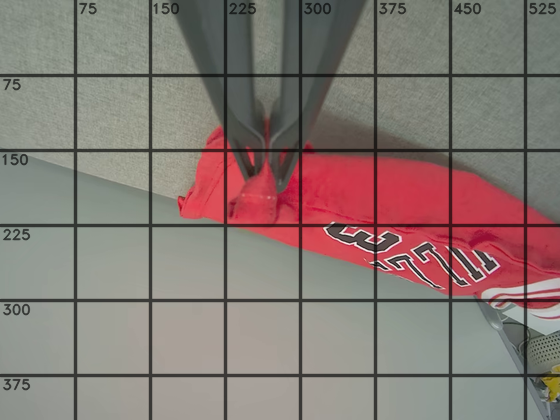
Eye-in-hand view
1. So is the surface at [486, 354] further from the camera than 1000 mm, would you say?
No
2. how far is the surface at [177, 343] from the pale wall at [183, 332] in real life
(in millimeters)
15 mm
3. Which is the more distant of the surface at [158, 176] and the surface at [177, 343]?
The surface at [177, 343]
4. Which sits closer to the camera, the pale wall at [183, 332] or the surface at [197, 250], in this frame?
The pale wall at [183, 332]
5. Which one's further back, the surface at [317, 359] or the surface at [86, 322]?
The surface at [317, 359]
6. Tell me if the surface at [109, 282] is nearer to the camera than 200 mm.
No
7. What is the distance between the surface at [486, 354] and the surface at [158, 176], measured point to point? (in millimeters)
700 mm
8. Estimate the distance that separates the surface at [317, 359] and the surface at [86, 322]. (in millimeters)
300 mm
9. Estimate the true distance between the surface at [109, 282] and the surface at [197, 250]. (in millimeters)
127 mm
